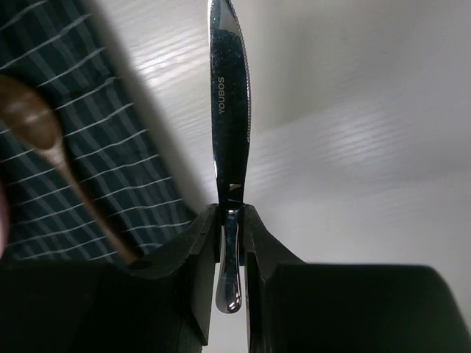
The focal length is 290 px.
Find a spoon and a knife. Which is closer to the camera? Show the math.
Spoon: at (30, 119), depth ≈ 17.3 cm
Knife: at (229, 70), depth ≈ 10.2 cm
Compare the depths: 10.2 < 17.3
Closer to the camera: knife
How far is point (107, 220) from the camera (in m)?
0.21
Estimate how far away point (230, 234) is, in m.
0.13
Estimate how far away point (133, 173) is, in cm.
19.0
